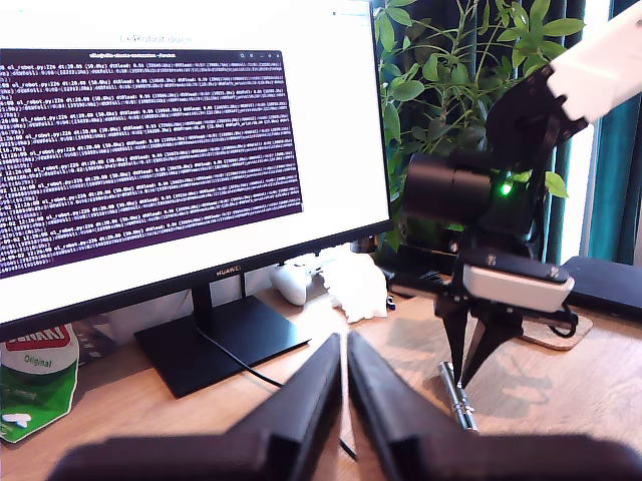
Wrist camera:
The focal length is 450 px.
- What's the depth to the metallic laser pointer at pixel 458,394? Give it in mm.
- 475 millimetres
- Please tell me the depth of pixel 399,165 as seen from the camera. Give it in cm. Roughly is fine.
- 82 centimetres
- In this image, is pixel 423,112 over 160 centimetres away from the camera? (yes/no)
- no
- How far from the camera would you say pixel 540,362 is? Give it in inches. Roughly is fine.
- 21 inches
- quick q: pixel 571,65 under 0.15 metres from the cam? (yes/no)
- no
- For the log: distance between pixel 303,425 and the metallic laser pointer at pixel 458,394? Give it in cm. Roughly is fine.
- 43 centimetres
